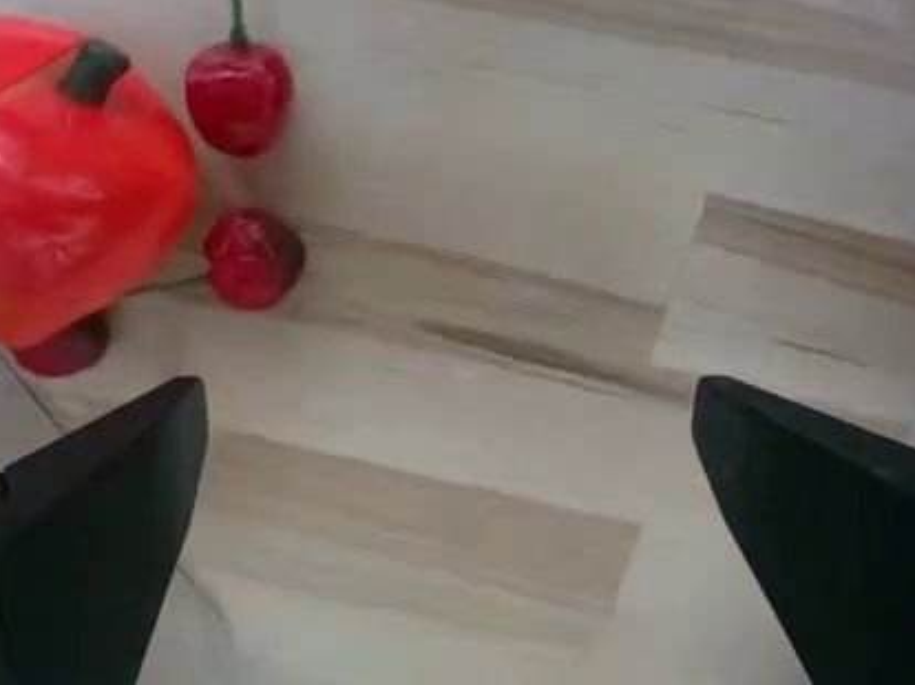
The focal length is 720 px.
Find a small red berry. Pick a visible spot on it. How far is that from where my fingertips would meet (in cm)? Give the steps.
Where the fingertips would meet: pixel (473, 406), depth: about 10.9 cm
Small red berry: pixel (69, 352), depth: about 16.6 cm
Ahead = object depth - fingertip depth = 16.6 - 10.9 = 5.7 cm
Right of the fingertips: about -8.8 cm
Down from the fingertips: about -0.3 cm
Straight-line distance = sqrt(ahead^2 + right^2 + down^2) = sqrt(5.7^2 + (-8.8)^2 + (-0.3)^2) = 10.5 cm
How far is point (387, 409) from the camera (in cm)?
18.4
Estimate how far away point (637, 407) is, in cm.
18.2
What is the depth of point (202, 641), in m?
0.205
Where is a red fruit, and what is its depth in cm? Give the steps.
Pixel: (257, 253)
Opposite edges: (216, 223), (286, 294)
Apparent size = sqrt((286 - 216)^2 + (294 - 223)^2) = 100 px
Real size: about 2.1 cm
Distance from the camera = focal length * real size / apparent size = 720 * 2.1 / 100 = 15.1 cm
